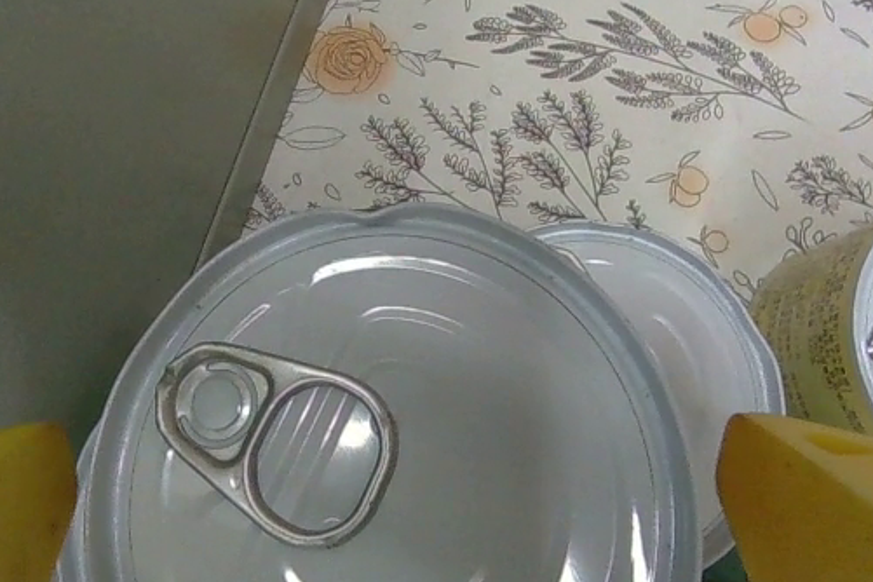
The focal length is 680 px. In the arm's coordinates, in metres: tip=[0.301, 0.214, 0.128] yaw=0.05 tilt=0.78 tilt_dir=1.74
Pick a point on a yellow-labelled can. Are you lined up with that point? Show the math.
Yellow-labelled can: pixel (854, 318)
Spot straight below the gripper: (397, 453)
Offset right in the image: about 0.091 m
Offset up in the image: about 0.023 m
Image right, in the arm's axes = (cos(yaw), sin(yaw)) = (cos(0.05), sin(0.05)) = (0.999, 0.050)
Image up, in the arm's axes = (-sin(yaw), cos(yaw)) = (-0.050, 0.999)
Move = offset right * image right + offset up * image up = 0.091 * (0.999, 0.050) + 0.023 * (-0.050, 0.999) = (0.090, 0.028) m
New position = tip + move = (0.301, 0.214) + (0.090, 0.028) = (0.391, 0.242) m
Length of the move = sqrt(0.090^2 + 0.028^2) = 0.094 m
Lined up (within 0.02 m)? 0.094 >= 0.02, so no
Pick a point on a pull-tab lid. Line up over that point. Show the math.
Pull-tab lid: pixel (384, 422)
Spot straight below the gripper: (397, 453)
Offset right in the image: about -0.001 m
Offset up in the image: about 0.004 m
Image right, in the arm's axes = (cos(yaw), sin(yaw)) = (cos(0.05), sin(0.05)) = (0.999, 0.050)
Image up, in the arm's axes = (-sin(yaw), cos(yaw)) = (-0.050, 0.999)
Move = offset right * image right + offset up * image up = -0.001 * (0.999, 0.050) + 0.004 * (-0.050, 0.999) = (-0.001, 0.004) m
New position = tip + move = (0.301, 0.214) + (-0.001, 0.004) = (0.300, 0.218) m
Length of the move = sqrt((-0.001)^2 + 0.004^2) = 0.004 m
Lined up before moving (within 0.02 m)? 0.004 < 0.02, so yes
